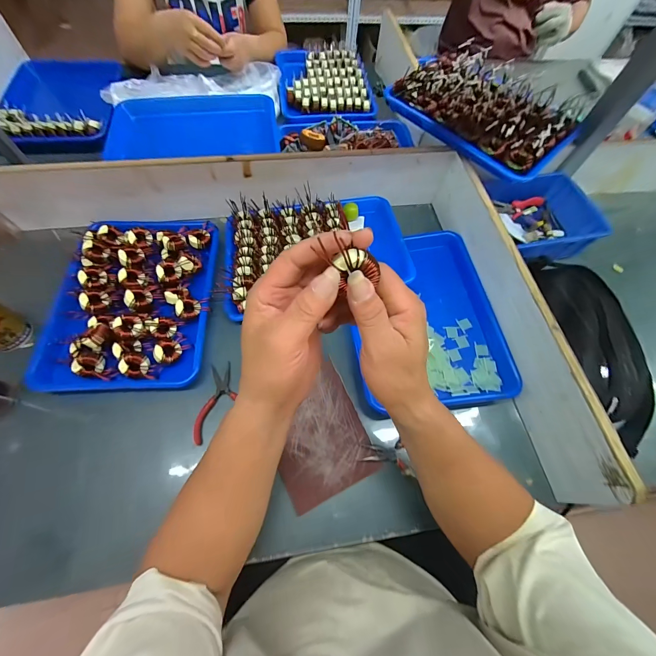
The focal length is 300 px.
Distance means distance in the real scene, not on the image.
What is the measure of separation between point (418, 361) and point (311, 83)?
3.031ft

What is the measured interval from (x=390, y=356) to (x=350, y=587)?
0.319 m

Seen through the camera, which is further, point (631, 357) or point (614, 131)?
point (614, 131)

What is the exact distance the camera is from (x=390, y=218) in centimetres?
59.1

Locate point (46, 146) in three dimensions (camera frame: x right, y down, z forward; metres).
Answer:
(-0.669, -0.432, 0.714)

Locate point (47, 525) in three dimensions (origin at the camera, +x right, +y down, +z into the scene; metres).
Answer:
(-0.367, 0.258, 0.393)

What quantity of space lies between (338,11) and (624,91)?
2.254m

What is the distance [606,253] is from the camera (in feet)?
2.586

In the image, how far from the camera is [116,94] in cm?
72.4

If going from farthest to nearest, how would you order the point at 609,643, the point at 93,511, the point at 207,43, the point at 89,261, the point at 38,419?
the point at 207,43 → the point at 89,261 → the point at 38,419 → the point at 93,511 → the point at 609,643

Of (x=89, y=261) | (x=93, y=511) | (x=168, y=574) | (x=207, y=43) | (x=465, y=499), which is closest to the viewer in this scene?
(x=168, y=574)

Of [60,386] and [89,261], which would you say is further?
[89,261]

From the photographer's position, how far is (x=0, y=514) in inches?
15.19

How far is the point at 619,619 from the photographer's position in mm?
233

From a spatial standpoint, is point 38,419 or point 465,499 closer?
point 465,499

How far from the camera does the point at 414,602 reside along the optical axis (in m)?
0.330

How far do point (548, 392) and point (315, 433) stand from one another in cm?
34.2

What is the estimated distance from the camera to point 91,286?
0.499 meters

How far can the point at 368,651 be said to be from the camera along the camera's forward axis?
280 mm

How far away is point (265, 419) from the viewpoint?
0.819ft

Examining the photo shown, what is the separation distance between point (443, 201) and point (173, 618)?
755mm

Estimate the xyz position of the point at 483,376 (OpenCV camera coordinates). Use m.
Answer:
(0.254, 0.079, 0.493)

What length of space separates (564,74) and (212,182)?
1.303m
